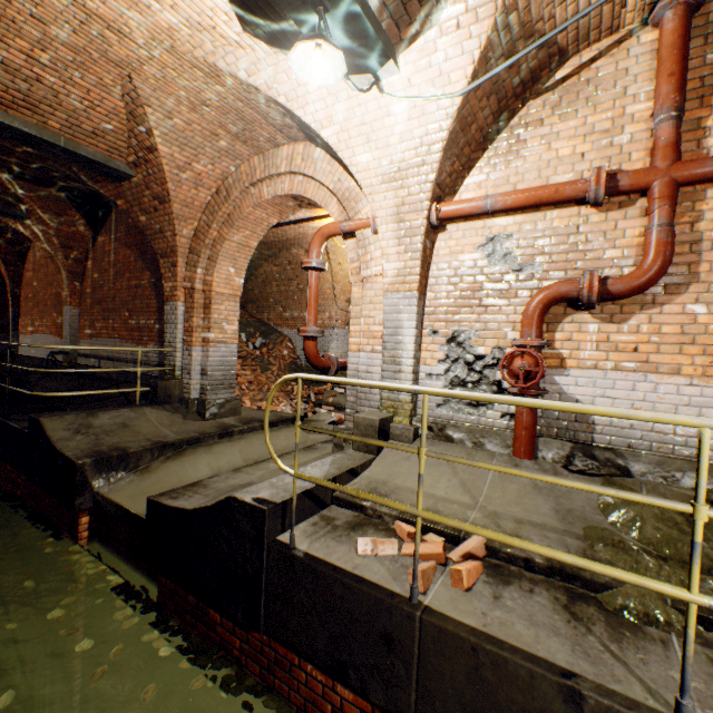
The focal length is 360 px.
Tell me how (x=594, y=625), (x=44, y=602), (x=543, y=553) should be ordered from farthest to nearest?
(x=44, y=602) > (x=594, y=625) > (x=543, y=553)

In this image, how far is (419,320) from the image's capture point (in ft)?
14.7

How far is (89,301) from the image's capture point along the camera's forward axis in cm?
951

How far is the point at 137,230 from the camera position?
824 cm

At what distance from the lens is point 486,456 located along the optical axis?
12.7 feet

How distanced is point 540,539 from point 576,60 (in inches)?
183

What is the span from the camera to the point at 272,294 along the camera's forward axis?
1280 cm

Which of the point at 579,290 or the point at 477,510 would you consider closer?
the point at 477,510

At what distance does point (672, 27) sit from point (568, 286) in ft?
7.67

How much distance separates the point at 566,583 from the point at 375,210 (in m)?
4.15

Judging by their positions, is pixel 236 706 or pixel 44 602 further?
pixel 44 602

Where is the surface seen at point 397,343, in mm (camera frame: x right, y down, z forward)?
(515, -162, 4516)

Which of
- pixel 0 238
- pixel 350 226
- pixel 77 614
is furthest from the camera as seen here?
pixel 0 238

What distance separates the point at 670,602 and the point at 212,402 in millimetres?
6676

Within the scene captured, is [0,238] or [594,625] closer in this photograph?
[594,625]

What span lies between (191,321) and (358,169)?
445 centimetres

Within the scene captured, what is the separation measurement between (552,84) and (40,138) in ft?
22.1

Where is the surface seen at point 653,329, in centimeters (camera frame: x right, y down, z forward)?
(278, -26, 333)

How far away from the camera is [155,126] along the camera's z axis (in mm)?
5164

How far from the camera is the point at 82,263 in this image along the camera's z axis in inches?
380

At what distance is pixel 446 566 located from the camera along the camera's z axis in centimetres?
257

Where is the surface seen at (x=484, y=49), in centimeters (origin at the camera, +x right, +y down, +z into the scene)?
(115, -276, 321)

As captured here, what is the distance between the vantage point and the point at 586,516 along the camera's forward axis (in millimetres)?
3027
